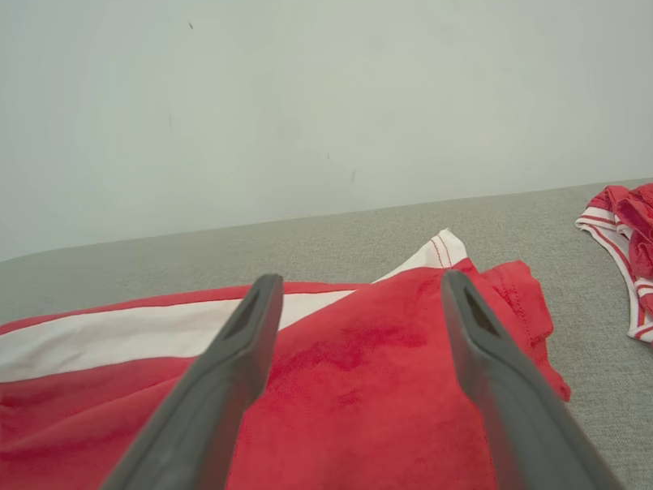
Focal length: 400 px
Can you tell how far pixel [631, 118] is from the camera? [millimetres] Format: JSON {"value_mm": 519}
pixel [100, 404] vs pixel [166, 62], which is further away
Format: JSON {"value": "pixel [166, 62]"}
Estimate how far from the lens pixel [380, 404] is. [millimetres] Format: JSON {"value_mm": 176}
